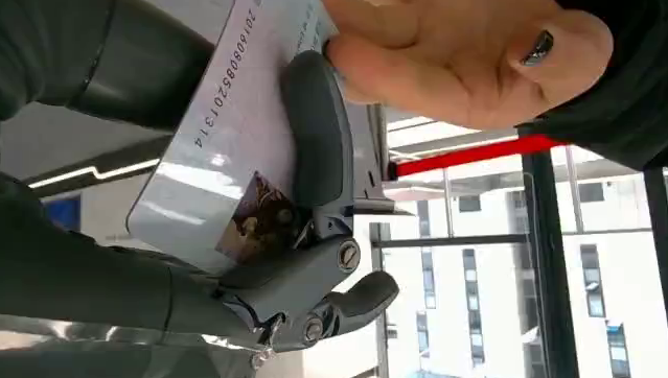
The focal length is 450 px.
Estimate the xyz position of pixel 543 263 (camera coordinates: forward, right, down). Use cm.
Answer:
(318.8, 143.5, 51.2)

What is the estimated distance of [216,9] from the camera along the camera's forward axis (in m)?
2.111

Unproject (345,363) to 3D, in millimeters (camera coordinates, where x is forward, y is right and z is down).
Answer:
(3595, 84, 1367)

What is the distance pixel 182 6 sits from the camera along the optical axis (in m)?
2.048

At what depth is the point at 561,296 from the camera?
10.281 ft

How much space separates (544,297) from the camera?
3.158 meters

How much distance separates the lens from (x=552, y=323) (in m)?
3.115

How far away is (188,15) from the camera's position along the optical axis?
213.8 cm

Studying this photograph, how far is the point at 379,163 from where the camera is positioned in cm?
150.5

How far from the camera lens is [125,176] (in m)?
4.782

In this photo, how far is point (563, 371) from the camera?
119.79 inches
